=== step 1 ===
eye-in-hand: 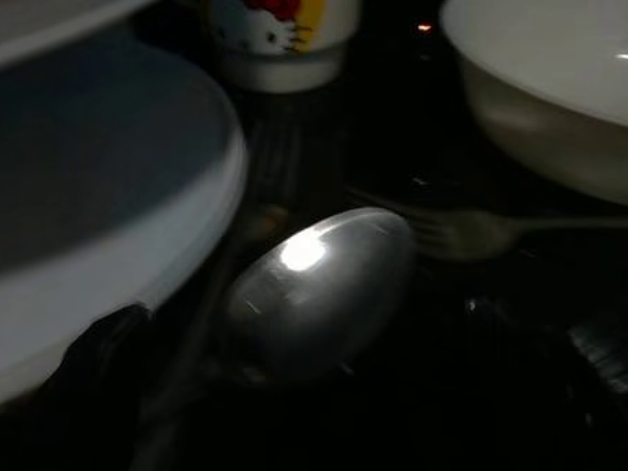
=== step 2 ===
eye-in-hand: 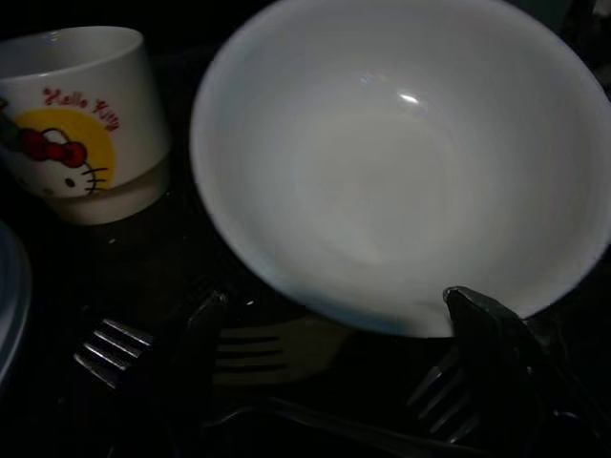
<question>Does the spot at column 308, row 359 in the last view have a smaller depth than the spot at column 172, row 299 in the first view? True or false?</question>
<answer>true</answer>
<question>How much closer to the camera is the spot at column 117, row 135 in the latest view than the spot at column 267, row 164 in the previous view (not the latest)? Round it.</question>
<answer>2 inches</answer>
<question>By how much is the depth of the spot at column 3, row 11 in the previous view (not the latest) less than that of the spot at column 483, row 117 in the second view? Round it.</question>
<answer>3 inches</answer>
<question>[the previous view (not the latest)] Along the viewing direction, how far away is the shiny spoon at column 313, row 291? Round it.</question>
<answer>7 inches</answer>
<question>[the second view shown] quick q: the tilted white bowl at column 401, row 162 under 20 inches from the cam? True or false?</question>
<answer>true</answer>
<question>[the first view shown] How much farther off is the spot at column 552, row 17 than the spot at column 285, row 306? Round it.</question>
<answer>4 inches</answer>
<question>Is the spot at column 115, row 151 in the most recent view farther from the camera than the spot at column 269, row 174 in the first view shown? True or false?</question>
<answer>false</answer>
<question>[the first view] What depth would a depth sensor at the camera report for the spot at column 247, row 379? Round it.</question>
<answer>6 inches</answer>
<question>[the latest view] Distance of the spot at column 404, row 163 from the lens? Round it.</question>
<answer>7 inches</answer>
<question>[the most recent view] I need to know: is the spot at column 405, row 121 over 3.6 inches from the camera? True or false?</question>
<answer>true</answer>
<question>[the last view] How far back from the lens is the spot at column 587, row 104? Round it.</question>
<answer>6 inches</answer>
